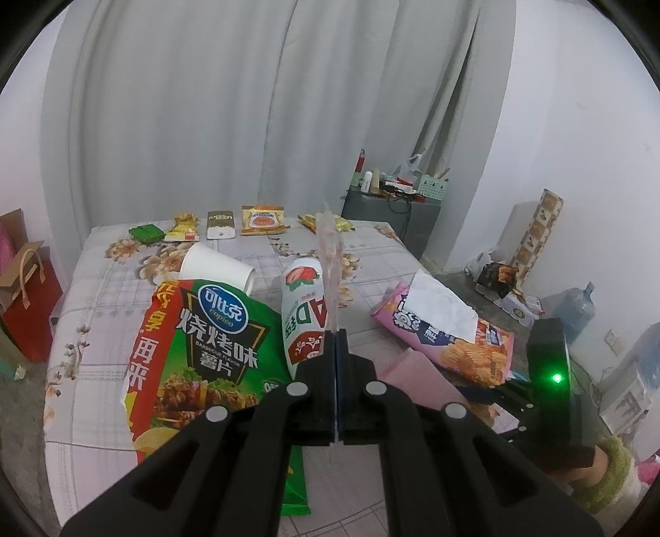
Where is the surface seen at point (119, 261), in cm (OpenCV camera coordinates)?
(-35.1, -2.9, 31.4)

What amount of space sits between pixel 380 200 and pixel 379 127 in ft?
1.44

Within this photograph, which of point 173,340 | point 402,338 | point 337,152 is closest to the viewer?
point 173,340

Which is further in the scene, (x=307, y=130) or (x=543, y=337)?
(x=307, y=130)

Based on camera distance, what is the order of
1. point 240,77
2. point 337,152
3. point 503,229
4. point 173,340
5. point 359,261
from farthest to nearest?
point 503,229 → point 337,152 → point 240,77 → point 359,261 → point 173,340

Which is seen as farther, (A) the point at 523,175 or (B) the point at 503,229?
(B) the point at 503,229

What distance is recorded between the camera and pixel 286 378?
0.719ft

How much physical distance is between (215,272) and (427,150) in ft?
4.95

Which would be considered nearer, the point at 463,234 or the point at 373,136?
the point at 373,136

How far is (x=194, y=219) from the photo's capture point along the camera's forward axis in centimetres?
42.3

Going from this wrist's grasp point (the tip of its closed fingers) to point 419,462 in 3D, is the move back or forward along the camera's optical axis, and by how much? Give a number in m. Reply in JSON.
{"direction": "back", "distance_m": 0.085}

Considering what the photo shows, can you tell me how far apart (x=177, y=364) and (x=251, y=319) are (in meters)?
0.10

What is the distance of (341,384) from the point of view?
0.271 feet

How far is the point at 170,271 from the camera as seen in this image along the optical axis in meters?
0.33

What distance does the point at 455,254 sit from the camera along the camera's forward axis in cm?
145.9

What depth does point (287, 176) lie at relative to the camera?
98.2cm

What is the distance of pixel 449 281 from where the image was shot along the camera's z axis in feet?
4.74

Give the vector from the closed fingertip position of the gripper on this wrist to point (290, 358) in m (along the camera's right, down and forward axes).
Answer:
(-0.036, 0.038, 0.093)

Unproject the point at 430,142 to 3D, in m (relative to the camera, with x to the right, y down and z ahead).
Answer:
(0.613, -0.834, 1.310)

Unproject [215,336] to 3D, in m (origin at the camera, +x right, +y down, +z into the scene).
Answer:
(-0.093, 0.047, 0.189)

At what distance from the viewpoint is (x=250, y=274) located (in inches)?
11.83

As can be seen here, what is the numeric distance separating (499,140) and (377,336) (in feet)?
4.64

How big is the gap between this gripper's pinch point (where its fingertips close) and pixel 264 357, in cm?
11.2

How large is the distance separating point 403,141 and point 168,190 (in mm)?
1234

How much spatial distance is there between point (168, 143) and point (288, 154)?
503 millimetres

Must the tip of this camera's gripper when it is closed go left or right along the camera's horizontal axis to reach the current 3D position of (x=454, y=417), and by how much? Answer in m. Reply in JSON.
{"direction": "right", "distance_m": 0.037}

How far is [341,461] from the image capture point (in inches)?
7.07
